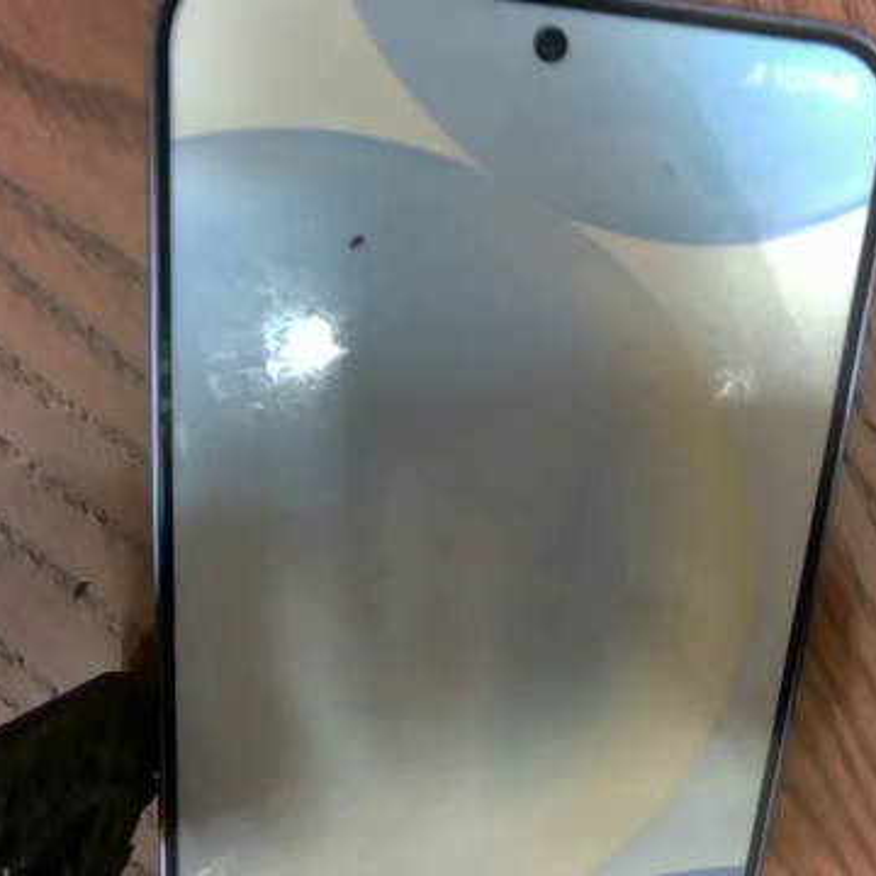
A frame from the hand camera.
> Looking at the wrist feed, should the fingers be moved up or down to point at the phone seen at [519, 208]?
up
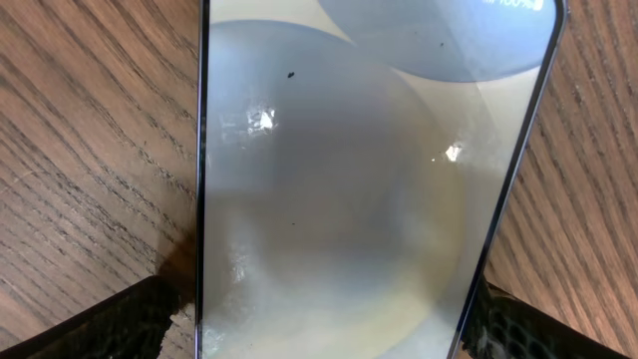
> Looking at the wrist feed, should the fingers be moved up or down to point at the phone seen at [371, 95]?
up
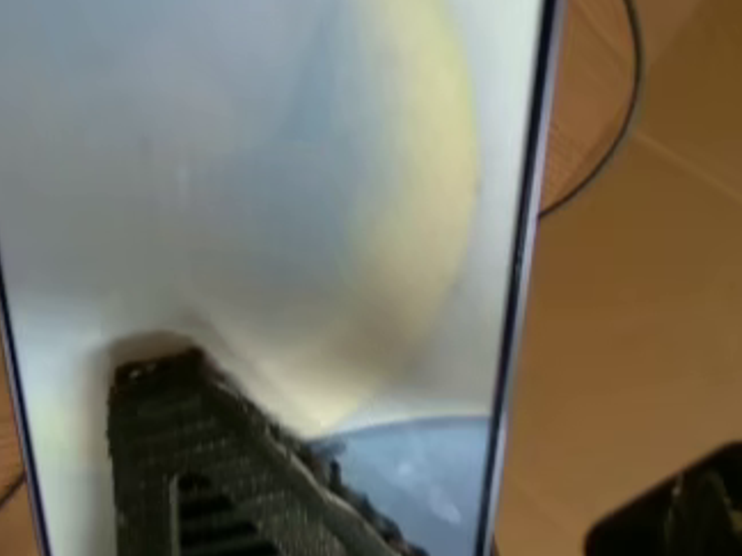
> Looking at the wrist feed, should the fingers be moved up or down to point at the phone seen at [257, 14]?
up
